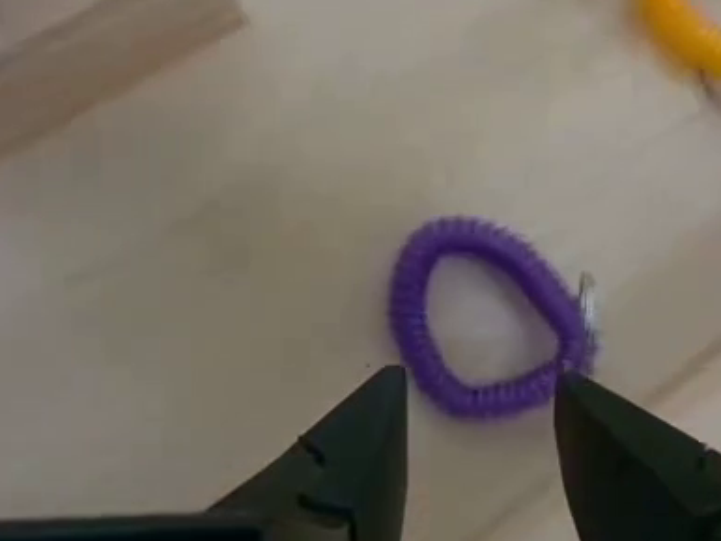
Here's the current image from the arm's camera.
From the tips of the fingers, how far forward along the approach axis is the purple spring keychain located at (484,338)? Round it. 0.05 metres from the fingertips.
